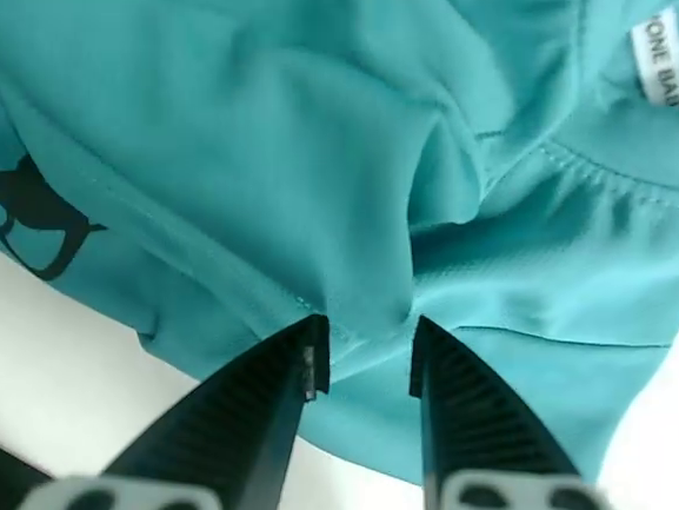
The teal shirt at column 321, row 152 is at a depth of 12.6 cm.
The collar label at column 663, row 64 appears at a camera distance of 12.3 cm.
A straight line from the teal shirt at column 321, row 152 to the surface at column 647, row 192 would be 7.8 cm long.
